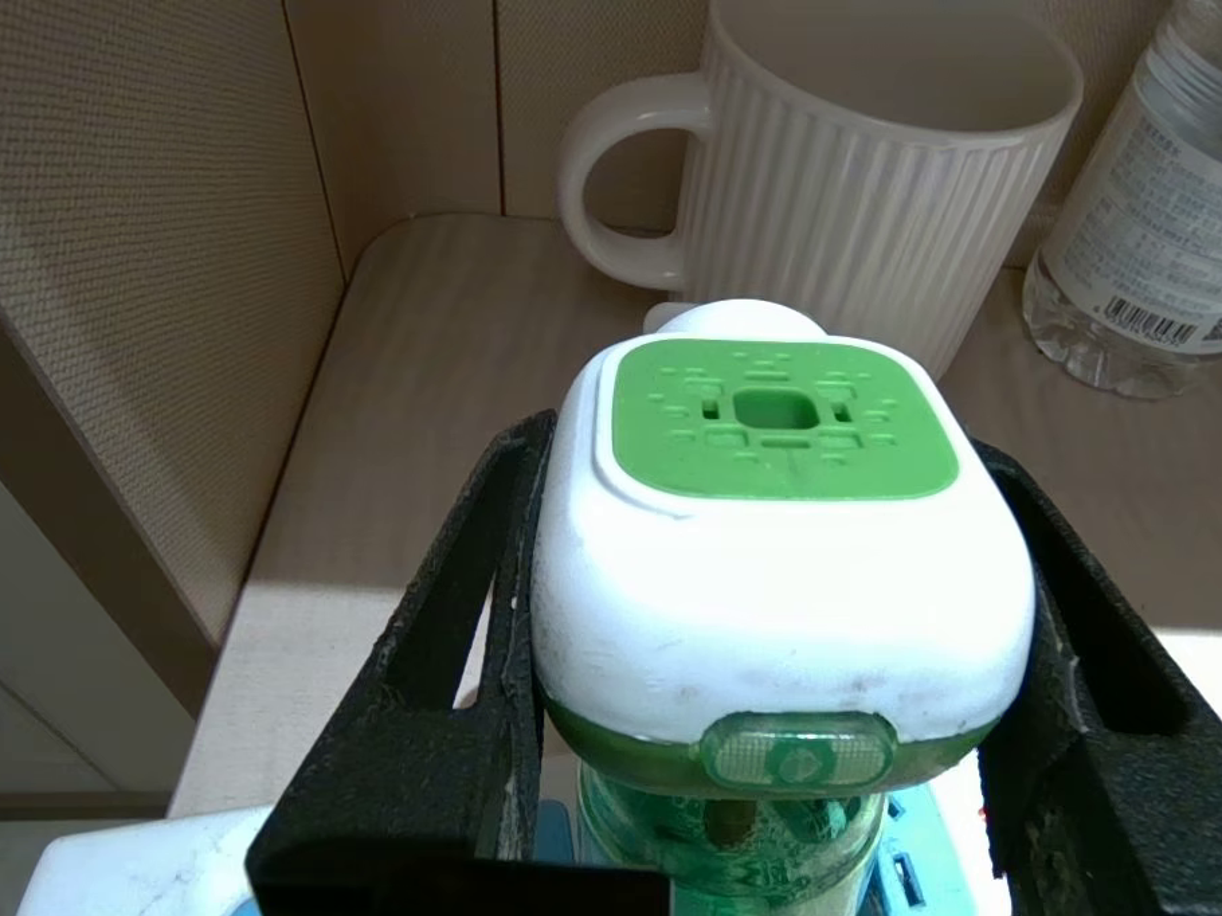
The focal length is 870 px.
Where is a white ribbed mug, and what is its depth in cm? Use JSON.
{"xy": [920, 75], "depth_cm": 27.6}
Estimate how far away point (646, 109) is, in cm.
22.0
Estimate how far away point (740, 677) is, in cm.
7.9
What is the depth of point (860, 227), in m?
0.212
